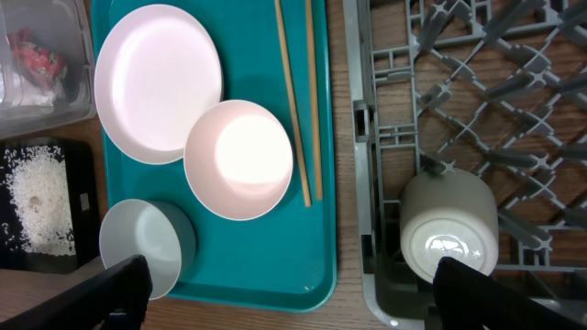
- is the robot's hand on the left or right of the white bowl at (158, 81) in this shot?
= right
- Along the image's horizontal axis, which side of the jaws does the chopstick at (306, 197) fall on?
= right
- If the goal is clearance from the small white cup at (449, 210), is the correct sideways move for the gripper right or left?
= left
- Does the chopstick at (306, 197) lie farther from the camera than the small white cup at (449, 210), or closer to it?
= farther
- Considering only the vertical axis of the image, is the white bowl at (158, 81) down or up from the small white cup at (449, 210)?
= up
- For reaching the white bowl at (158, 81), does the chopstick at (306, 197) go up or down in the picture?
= up
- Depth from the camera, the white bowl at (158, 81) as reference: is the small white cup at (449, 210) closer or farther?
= closer
